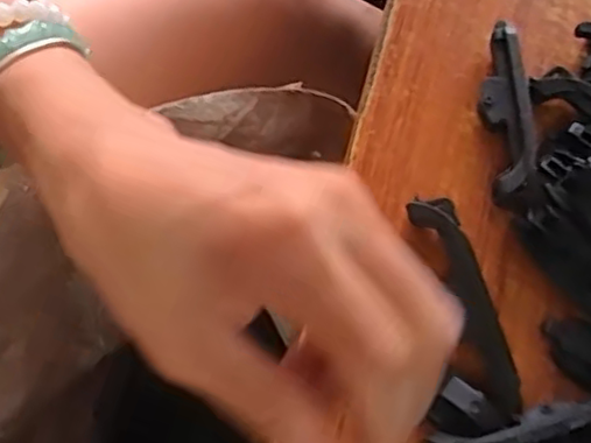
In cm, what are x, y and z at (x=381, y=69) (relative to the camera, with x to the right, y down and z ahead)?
(3.5, -6.2, 29.8)

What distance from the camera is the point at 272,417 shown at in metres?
0.187

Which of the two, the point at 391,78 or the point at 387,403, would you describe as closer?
the point at 387,403

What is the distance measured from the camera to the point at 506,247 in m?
0.273

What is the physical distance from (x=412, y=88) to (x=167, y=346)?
157 millimetres

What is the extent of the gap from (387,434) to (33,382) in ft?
0.753

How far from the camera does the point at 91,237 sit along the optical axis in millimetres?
197

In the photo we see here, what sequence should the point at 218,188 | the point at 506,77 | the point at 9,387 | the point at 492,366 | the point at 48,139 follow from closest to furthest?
the point at 218,188, the point at 48,139, the point at 492,366, the point at 506,77, the point at 9,387

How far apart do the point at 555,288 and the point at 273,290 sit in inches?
5.29

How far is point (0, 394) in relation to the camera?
1.123ft

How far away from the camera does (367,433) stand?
0.616 ft

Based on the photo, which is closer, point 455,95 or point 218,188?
point 218,188

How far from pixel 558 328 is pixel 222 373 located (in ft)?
0.427

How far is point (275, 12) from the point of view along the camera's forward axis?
44.0cm

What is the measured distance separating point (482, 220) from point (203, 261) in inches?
5.29

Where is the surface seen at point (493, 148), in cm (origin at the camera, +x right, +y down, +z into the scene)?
(7.6, -2.8, 28.8)

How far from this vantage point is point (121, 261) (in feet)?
0.628

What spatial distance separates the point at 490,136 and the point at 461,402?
0.105m

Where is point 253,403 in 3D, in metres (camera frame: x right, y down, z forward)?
(-0.011, 0.046, 0.188)

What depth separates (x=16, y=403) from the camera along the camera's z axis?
353mm

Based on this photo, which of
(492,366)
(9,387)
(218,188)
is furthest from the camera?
(9,387)

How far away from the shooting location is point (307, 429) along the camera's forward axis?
0.186 meters

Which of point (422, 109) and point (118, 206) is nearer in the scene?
point (118, 206)
